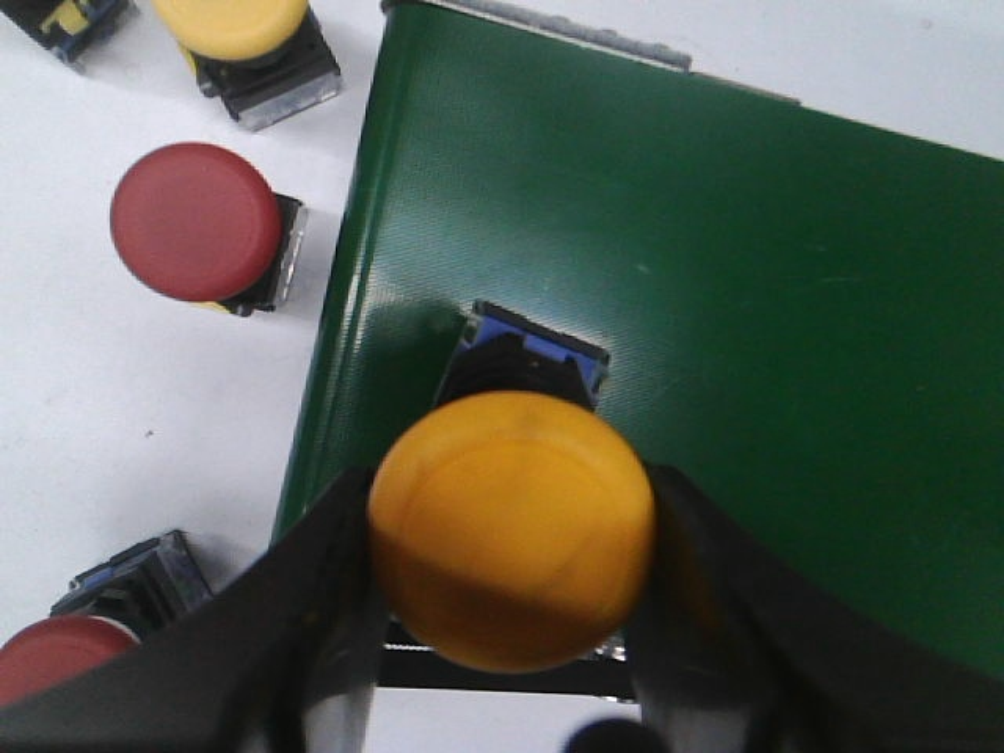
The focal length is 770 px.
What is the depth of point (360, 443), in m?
0.193
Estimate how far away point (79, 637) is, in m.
0.179
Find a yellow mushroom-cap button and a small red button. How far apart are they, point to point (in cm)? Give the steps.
Yellow mushroom-cap button: pixel (513, 509), depth ~ 10.2 cm
Small red button: pixel (196, 220), depth ~ 18.3 cm
Gap in the image plane ~ 9.0 cm
Depth gap = 18.3 - 10.2 = 8.1 cm
Straight-line distance = sqrt(gap in the image plane**2 + depth gap**2) = sqrt(9.0**2 + 8.1**2) = 12.1 cm
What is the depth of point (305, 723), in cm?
7.5
